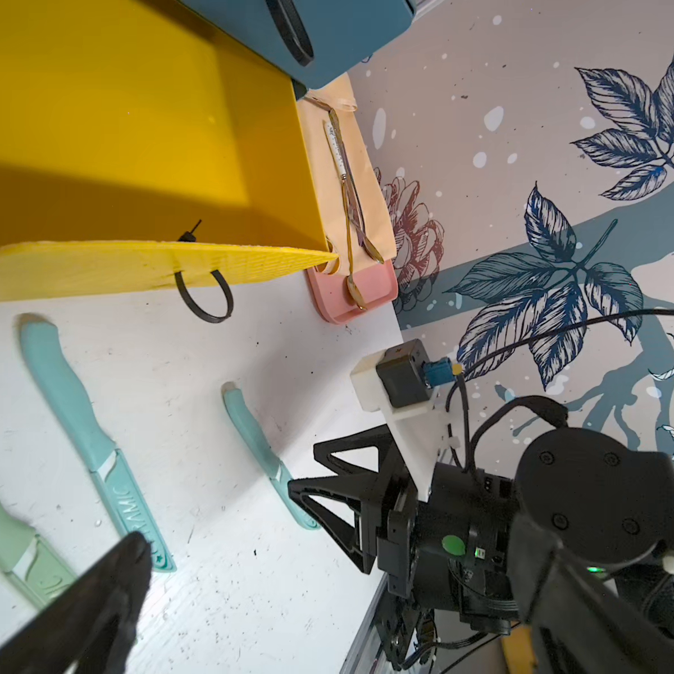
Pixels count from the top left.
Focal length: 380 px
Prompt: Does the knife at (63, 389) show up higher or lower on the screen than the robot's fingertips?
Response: higher

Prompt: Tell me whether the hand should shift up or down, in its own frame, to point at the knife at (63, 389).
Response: down

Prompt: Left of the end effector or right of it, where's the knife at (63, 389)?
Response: left

